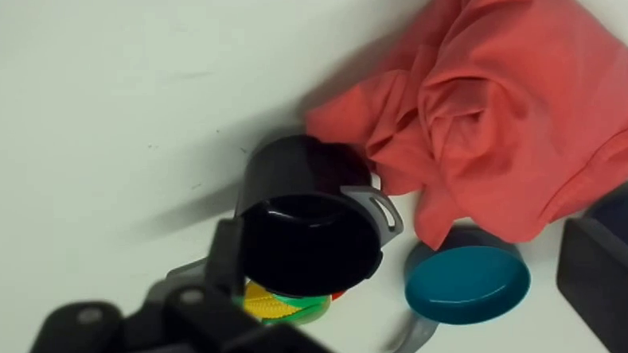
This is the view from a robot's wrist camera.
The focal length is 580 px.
What's the distance to the spot at pixel column 435, row 33 from the camera position?
15.9 inches.

What's the distance to the spot at pixel column 151, row 37 from the camera position?
16.7 inches.

What's the distance to the spot at pixel column 14, row 151 from the camera position?
19.1 inches.

